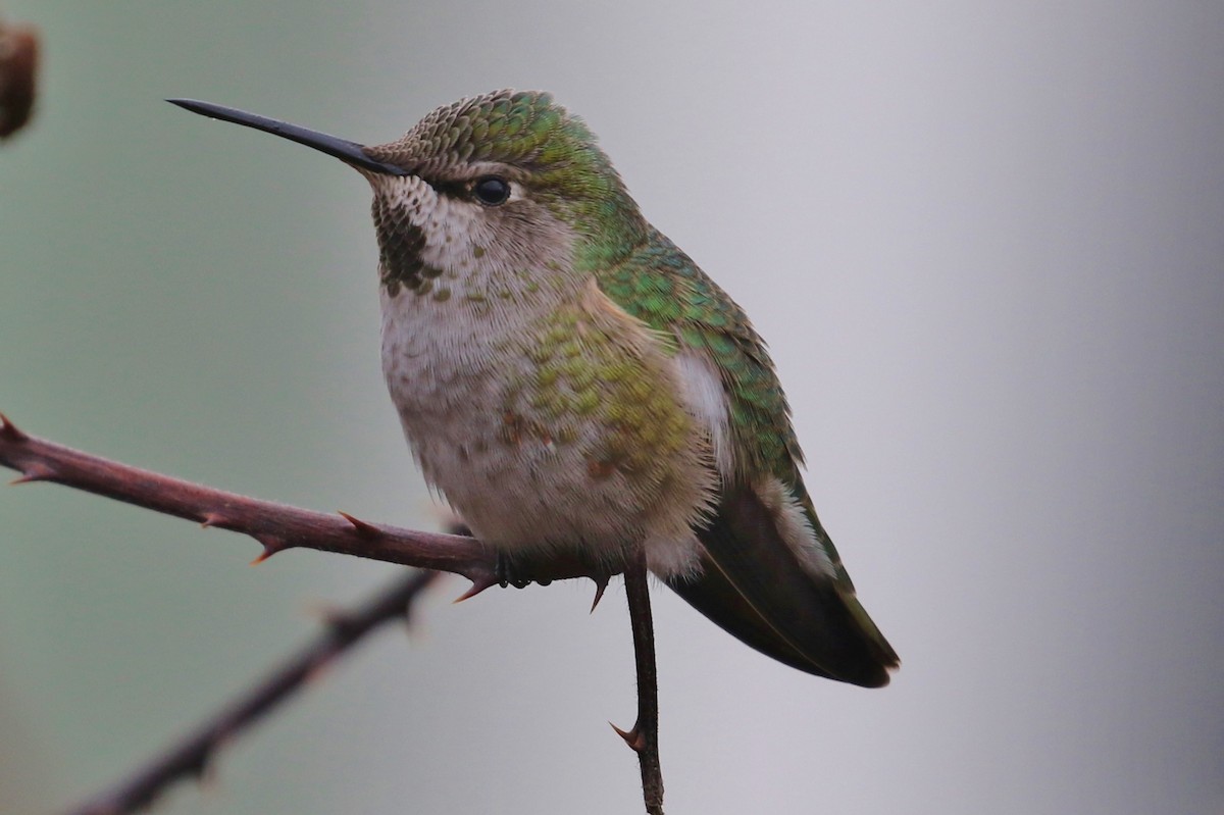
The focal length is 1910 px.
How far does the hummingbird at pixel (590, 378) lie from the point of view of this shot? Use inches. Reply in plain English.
The hummingbird at pixel (590, 378) is at a depth of 8.4 in.

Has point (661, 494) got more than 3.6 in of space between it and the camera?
Yes

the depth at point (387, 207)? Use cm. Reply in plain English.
Relative to the camera, point (387, 207) sits at a depth of 20.8 cm.

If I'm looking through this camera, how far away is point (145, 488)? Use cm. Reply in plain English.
Along the camera's viewing axis, point (145, 488) is 16.1 cm out.

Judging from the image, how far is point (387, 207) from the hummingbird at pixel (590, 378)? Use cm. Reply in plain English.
The distance separating point (387, 207) and the hummingbird at pixel (590, 378) is roughly 2.9 cm.

